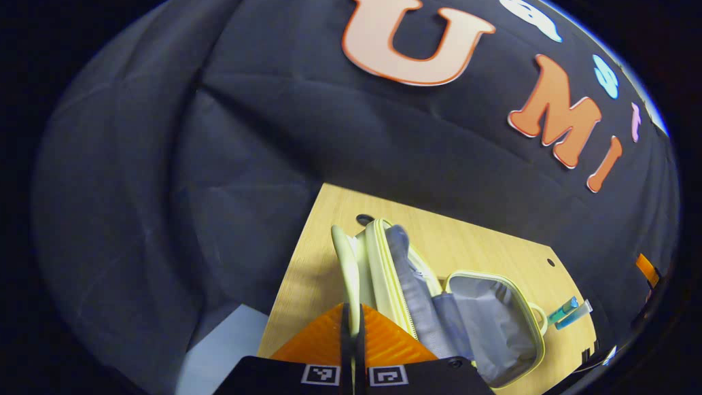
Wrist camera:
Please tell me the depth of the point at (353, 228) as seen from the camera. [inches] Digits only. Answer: 9.5
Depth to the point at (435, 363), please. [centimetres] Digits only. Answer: 5.6
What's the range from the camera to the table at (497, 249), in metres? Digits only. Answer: 0.270
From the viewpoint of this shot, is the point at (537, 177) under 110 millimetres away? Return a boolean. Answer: false
